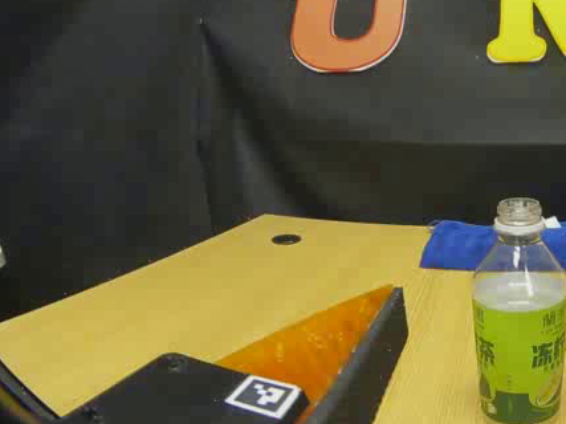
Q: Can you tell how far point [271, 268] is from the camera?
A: approx. 0.630 m
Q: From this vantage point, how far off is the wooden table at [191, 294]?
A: approx. 0.562 m
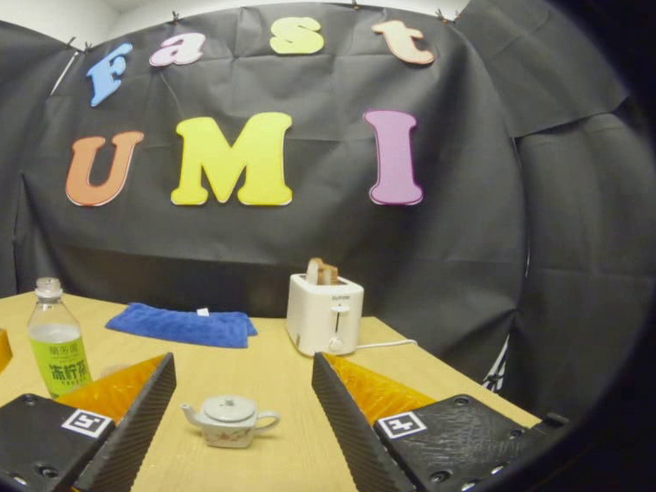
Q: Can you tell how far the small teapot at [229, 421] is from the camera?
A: approx. 0.221 m
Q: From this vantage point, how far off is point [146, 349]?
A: approx. 0.451 m
